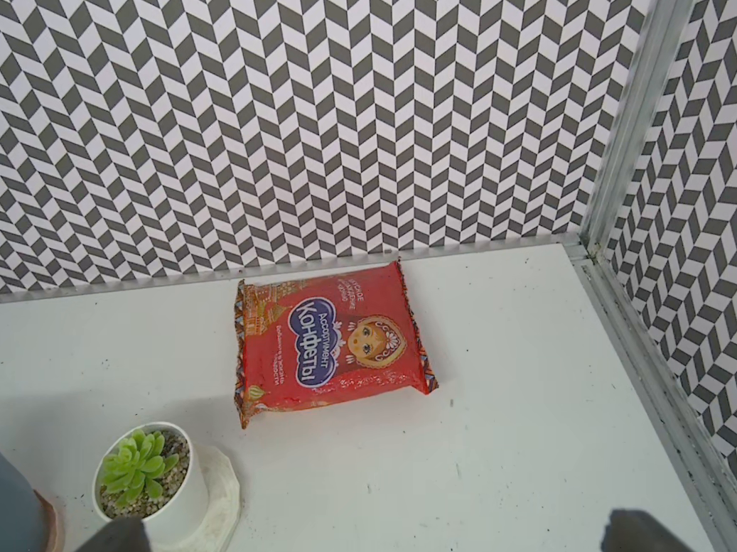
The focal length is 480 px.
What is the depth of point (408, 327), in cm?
60.0
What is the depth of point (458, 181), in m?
0.660
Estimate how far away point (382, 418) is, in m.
0.561
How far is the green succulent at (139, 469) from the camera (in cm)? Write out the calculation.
Real span ≈ 5.7 cm
Opposite edges: (117, 447), (163, 493)
Span in the image = √((163 − 117)² + (493 − 447)²) = 65 px
Depth = focal length × real span ÷ span in the image = 480 × 5.7 ÷ 65 = 42.1 cm
